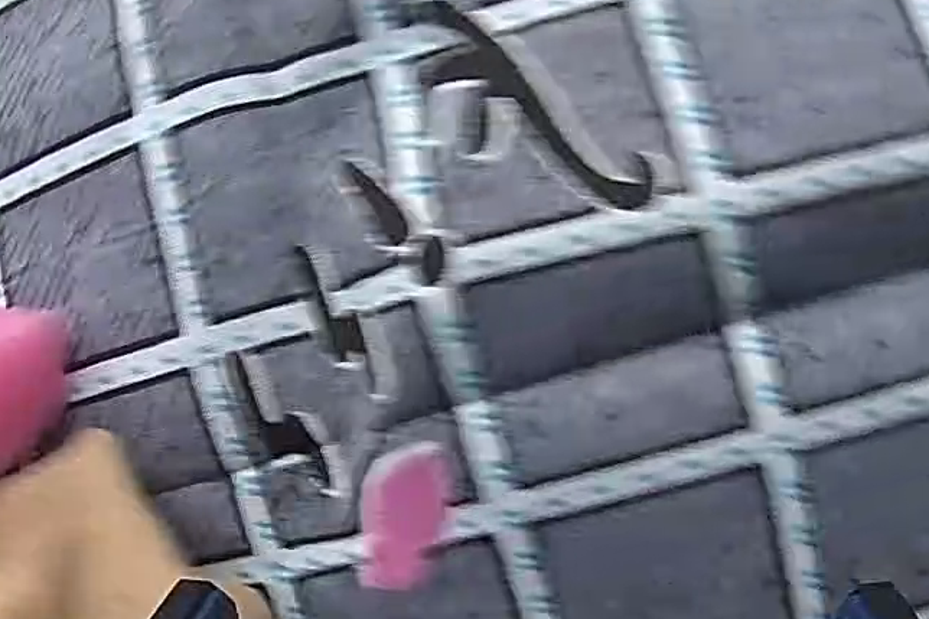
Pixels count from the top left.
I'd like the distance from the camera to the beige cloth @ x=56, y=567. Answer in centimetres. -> 12.8cm.
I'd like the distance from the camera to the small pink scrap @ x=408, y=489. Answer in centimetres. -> 14.0cm.
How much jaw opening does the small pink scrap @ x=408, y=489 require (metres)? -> 0.014m.
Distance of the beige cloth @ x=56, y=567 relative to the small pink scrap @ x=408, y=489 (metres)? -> 0.061m.
